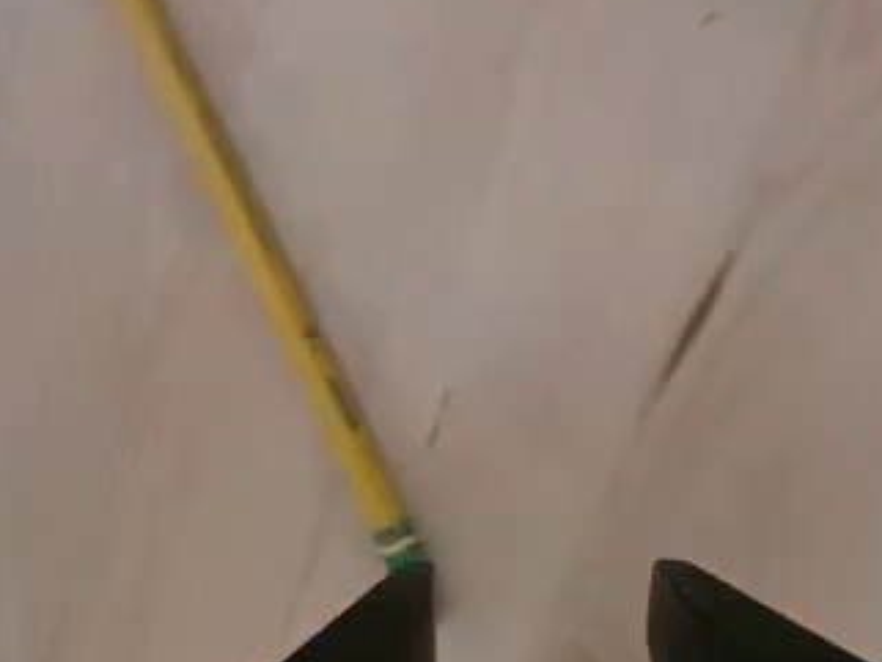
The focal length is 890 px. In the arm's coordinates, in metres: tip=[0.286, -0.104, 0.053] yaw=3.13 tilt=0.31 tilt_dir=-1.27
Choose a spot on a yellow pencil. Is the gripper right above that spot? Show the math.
Yellow pencil: pixel (248, 245)
Going straight down, the gripper lands at: (523, 529)
Gap right in the picture ~ -0.053 m
Gap up in the picture ~ 0.054 m
Picture right, in the arm's axes = (cos(yaw), sin(yaw)) = (cos(3.13), sin(3.13)) = (-1.000, 0.012)
Picture up, in the arm's axes = (-sin(yaw), cos(yaw)) = (-0.012, -1.000)
Move = gap right * picture right + gap up * picture up = -0.053 * (-1.000, 0.012) + 0.054 * (-0.012, -1.000) = (0.052, -0.055) m
Goal = tip + move = (0.286, -0.104) + (0.052, -0.055) = (0.338, -0.159) m
Length of the move = sqrt(0.052**2 + (-0.055)**2) = 0.076 m
Lined up (within 0.02 m)? 0.076 >= 0.02, so no
